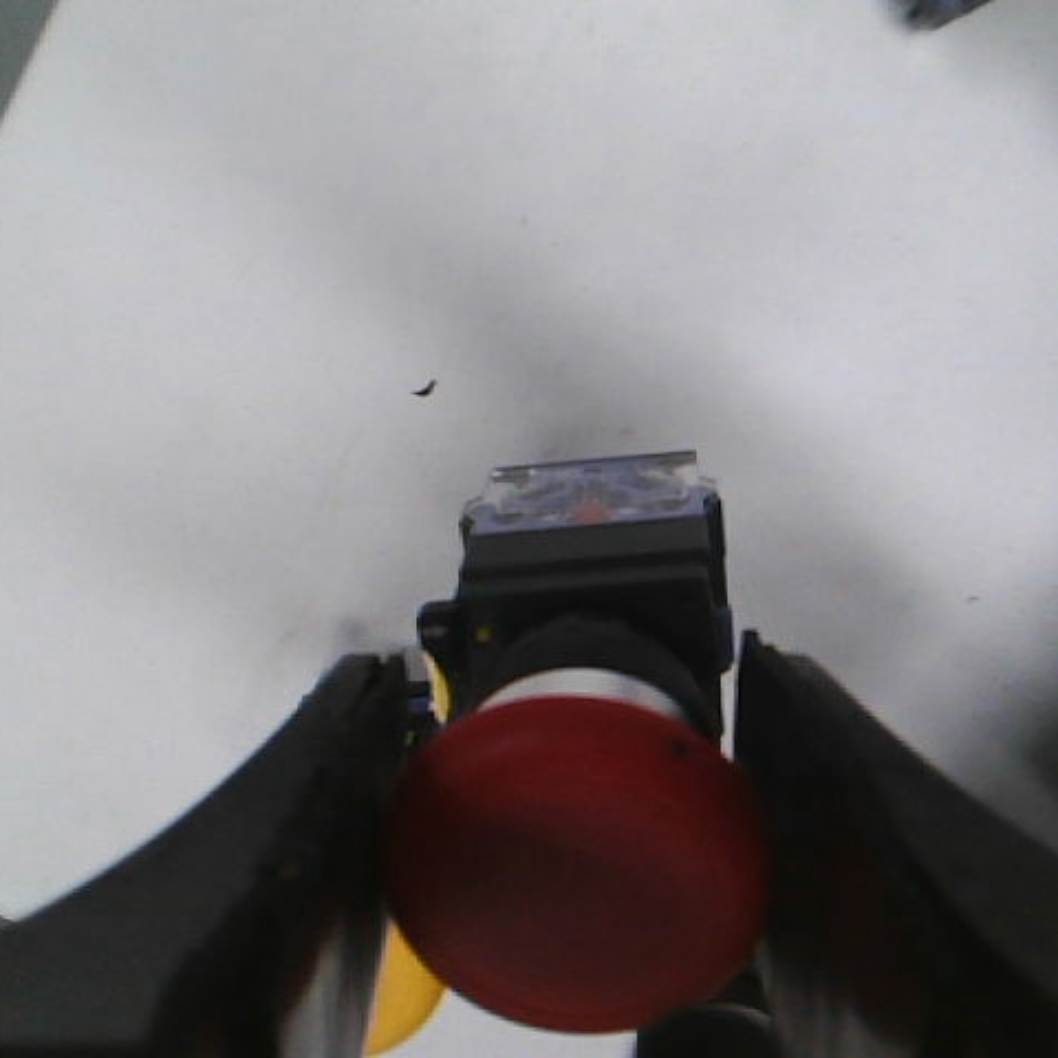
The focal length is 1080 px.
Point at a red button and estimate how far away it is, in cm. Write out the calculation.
Position in the image: (578, 849)
Opposite edges: (386, 864), (765, 864)
Apparent size = 765 - 386 = 379 px
Physical size: about 3.5 cm
Distance from the camera = focal length * physical size / apparent size = 1080 * 3.5 / 379 = 10.0 cm
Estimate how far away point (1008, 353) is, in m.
0.215
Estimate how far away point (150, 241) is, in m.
0.207
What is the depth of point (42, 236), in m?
0.207
